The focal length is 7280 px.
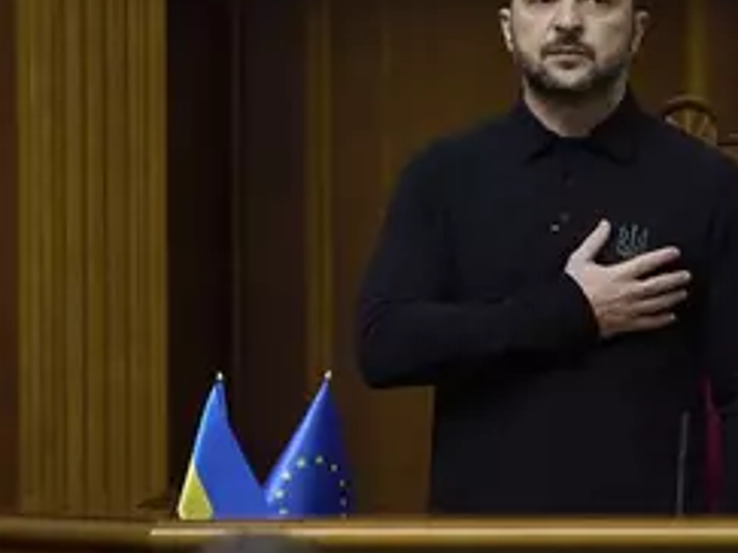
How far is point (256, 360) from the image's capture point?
13.4 meters

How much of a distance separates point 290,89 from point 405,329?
14.5 feet

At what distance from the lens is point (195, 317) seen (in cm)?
1284

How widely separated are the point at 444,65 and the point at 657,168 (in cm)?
414

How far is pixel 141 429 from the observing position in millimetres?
12209

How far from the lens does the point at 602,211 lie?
931 centimetres

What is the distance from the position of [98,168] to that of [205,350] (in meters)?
0.86

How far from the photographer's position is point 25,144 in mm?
12234

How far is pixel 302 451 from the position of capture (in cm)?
917

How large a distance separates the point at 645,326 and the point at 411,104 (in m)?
4.43

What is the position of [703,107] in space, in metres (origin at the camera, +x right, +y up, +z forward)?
(0.50, 0.25, 10.85)

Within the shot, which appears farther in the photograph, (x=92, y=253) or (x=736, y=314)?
(x=92, y=253)

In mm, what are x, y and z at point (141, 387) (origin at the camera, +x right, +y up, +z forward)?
(-382, -186, 12209)

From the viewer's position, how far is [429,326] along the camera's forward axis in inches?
356

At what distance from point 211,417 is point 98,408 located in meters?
3.20

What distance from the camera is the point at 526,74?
937cm

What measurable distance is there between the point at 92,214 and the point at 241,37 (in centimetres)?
127

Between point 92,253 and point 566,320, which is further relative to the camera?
point 92,253

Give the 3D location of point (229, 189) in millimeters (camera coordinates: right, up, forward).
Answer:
(-257, 159, 13371)

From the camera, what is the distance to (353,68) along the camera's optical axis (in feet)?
44.2

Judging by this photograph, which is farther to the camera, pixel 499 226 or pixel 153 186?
pixel 153 186
